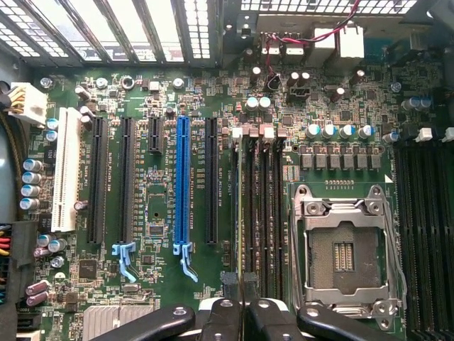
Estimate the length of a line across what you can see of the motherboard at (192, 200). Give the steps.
Physical span ~ 27.1 cm
Edges: (27, 201), (398, 199)
Span in the image = sqrt((398 - 27)**2 + (201 - 199)**2) = 371 px
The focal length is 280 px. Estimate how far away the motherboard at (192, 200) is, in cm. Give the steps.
Distance = focal length * physical span / span in the image = 280 * 27.1 / 371 = 20.5 cm
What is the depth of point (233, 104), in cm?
21.5
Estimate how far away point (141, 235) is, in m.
0.201
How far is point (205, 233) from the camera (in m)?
0.202
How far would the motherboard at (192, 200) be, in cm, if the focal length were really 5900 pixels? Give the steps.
Distance = focal length * physical span / span in the image = 5900 * 27.1 / 371 = 431.0 cm
